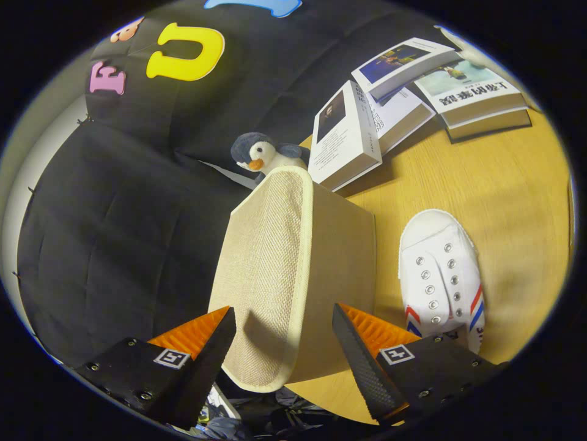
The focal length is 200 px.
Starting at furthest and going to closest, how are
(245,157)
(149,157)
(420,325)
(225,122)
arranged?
(149,157) → (225,122) → (245,157) → (420,325)

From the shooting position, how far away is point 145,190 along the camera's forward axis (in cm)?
78.9

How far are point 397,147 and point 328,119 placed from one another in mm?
180

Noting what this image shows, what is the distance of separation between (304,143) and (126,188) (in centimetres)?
87.4

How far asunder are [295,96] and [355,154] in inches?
18.66

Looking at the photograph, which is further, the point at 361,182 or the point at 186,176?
the point at 186,176

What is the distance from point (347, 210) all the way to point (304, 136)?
594 mm

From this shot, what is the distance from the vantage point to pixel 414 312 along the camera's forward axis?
0.148 m

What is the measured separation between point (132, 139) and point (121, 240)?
65.3cm

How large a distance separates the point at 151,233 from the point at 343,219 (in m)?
0.909

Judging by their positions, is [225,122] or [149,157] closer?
[225,122]

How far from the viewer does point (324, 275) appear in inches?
6.92

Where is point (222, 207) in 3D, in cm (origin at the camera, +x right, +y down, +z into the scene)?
(-37.1, -7.8, 101.2)

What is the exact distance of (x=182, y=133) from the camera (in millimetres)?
774

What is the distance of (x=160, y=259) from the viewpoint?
770 mm

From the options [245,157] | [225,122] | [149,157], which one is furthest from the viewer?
[149,157]

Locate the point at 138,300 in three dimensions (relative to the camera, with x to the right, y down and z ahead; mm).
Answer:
(-700, 409, 637)

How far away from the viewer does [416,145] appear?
257mm

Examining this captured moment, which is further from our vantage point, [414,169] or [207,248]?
[207,248]

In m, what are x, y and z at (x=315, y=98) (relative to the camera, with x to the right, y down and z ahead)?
(0.074, -0.452, 0.532)

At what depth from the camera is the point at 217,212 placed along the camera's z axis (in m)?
0.990

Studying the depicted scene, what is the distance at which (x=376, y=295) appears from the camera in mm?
242

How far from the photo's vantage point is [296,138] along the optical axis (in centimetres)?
73.3
